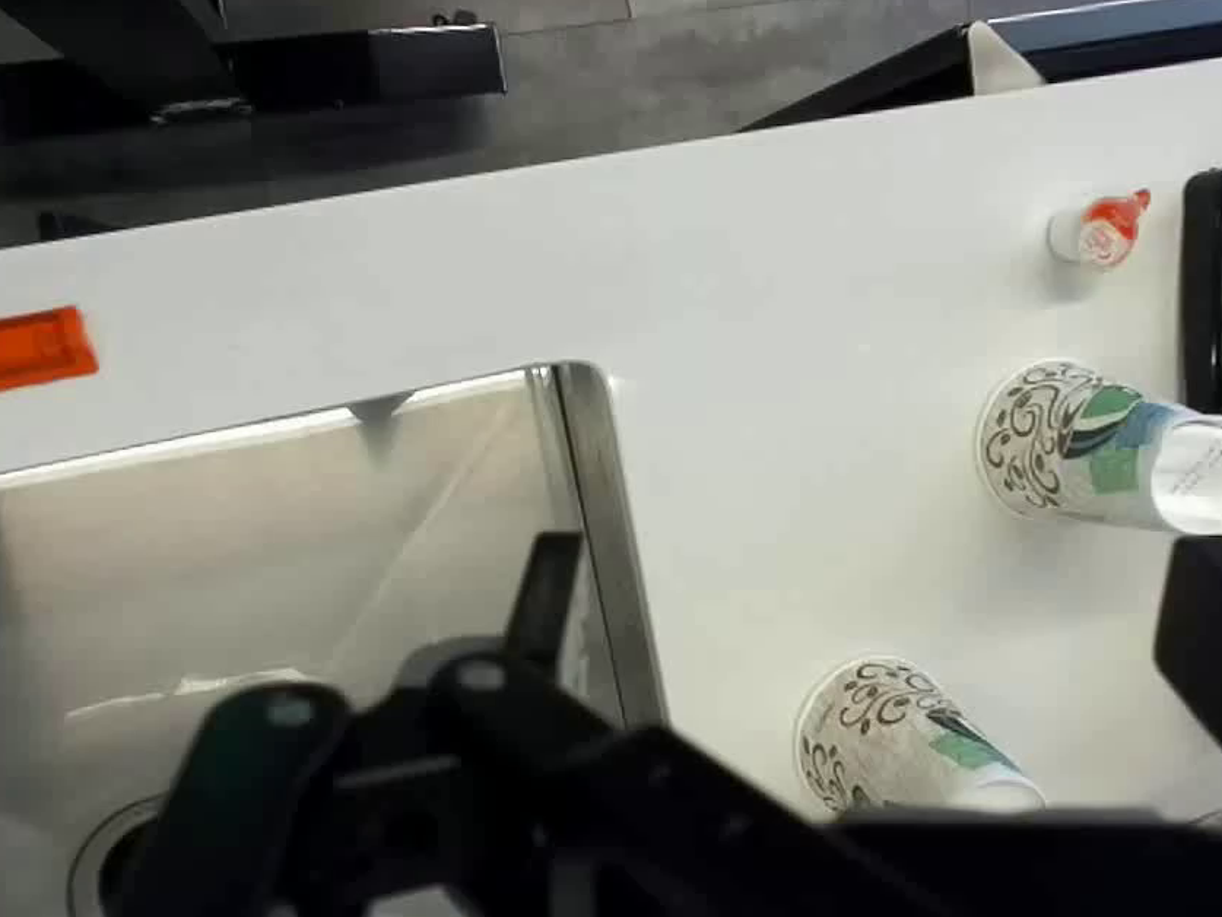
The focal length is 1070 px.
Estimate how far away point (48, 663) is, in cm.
61.3
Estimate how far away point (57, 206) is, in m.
1.20
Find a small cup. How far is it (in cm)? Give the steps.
Location: (1104, 456)
Endpoints: (1120, 525), (1135, 390)
Size in the image = sqrt((1135 - 1120)**2 + (525 - 390)**2) = 136 px
Real size ~ 5.9 cm
Distance from the camera = focal length * real size / size in the image = 1070 * 5.9 / 136 = 46.4 cm
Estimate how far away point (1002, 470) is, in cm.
52.5
